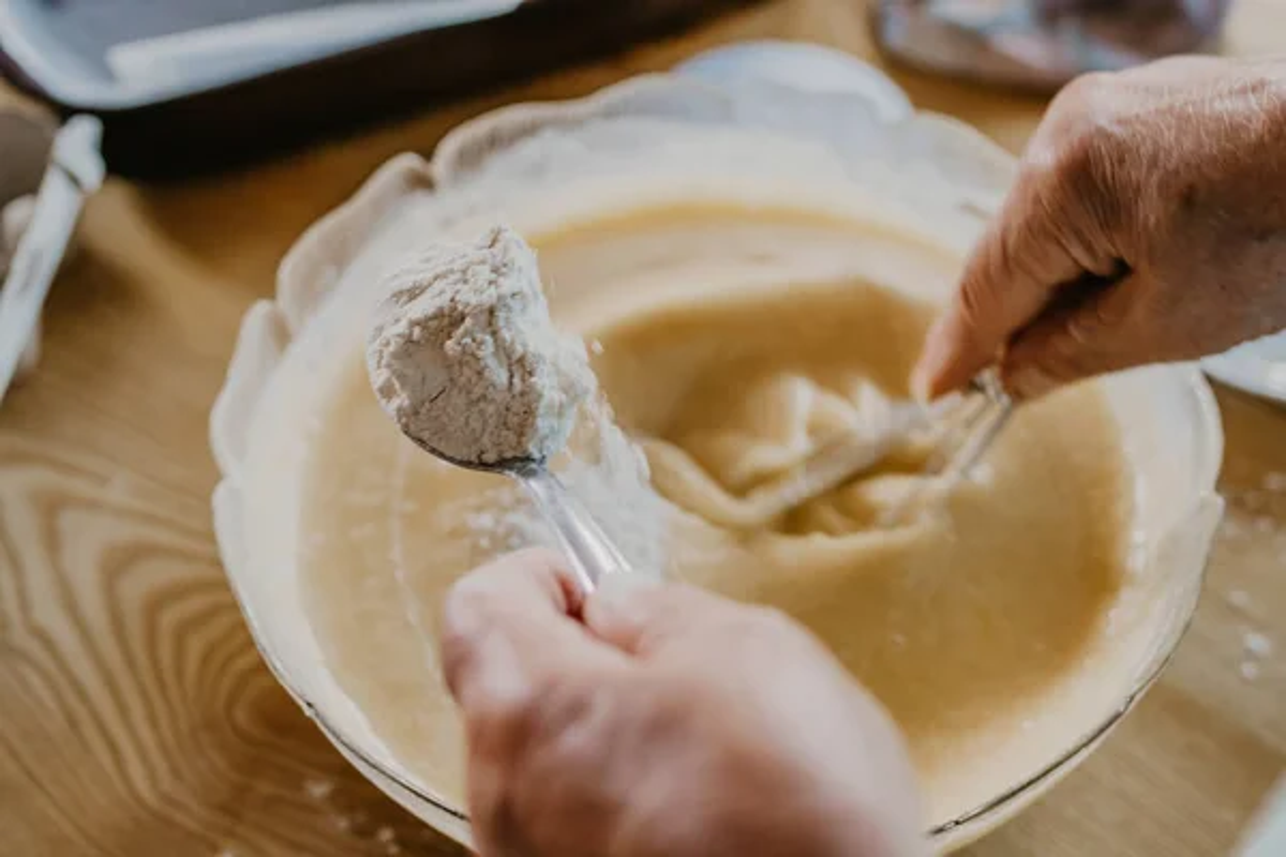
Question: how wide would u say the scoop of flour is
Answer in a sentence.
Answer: It's about 53 mm across.

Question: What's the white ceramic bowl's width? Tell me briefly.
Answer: Best guess: 247 mm.

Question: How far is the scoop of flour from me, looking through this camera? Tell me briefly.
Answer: Close to 425 mm.

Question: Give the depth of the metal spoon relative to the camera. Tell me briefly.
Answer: Maybe 429 mm.

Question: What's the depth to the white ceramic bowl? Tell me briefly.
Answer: Depth: 633 mm.

